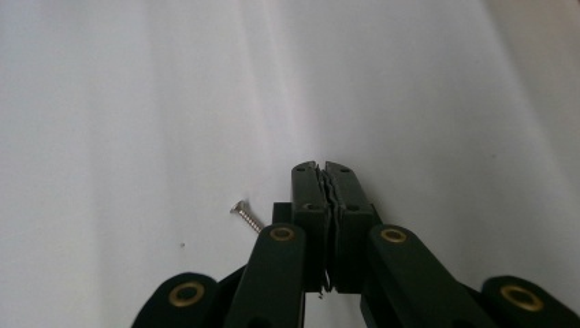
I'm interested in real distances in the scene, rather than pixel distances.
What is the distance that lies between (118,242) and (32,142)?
0.221ft

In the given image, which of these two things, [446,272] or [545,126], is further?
[545,126]

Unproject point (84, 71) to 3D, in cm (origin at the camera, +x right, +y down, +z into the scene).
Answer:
(-10.0, -4.5, 14.4)

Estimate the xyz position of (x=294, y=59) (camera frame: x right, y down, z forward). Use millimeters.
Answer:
(2, -46, 130)

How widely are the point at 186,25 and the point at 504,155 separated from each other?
148 mm

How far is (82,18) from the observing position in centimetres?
15.0

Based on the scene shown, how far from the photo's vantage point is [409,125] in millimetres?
119

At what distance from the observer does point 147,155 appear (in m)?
0.132

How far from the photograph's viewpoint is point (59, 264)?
12.9 cm

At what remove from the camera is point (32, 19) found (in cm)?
15.3

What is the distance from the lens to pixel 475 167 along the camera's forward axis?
11.3cm

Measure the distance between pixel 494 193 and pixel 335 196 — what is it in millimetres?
69

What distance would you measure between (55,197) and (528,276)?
19.6 centimetres

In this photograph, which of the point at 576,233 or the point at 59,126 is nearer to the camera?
the point at 576,233

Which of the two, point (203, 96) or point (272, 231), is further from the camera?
point (203, 96)

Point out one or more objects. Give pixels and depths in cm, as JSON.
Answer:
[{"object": "screw", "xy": [246, 217], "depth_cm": 12.2}]

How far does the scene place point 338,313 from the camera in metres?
0.097

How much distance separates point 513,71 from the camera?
0.383 ft
